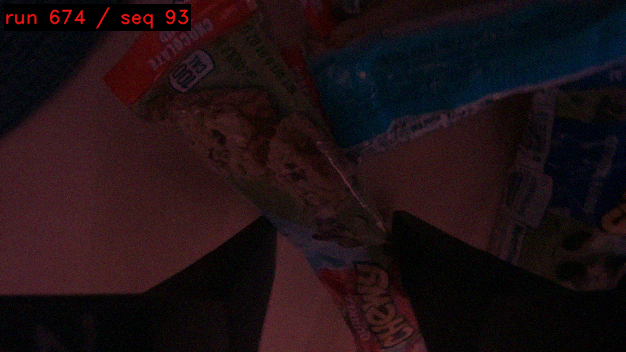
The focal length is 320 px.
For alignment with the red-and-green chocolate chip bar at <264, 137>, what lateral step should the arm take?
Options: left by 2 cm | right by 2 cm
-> left by 2 cm
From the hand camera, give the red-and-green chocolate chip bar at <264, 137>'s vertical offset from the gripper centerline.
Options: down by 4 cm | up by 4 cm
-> up by 4 cm
